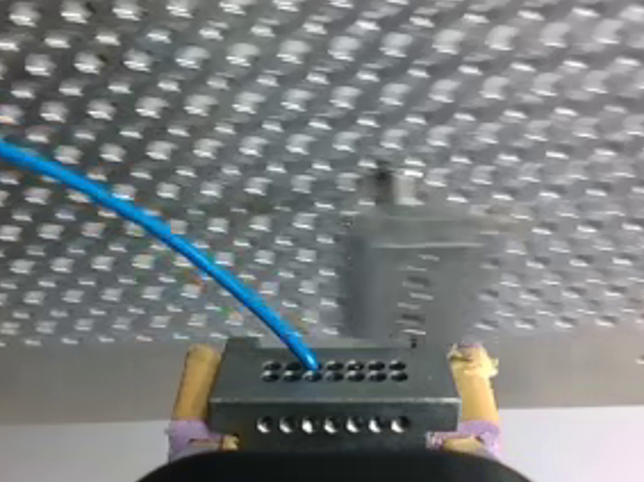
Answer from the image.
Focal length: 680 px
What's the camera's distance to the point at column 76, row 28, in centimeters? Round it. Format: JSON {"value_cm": 27}
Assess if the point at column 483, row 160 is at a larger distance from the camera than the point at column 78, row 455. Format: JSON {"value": false}
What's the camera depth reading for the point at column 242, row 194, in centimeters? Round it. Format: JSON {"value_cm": 31}
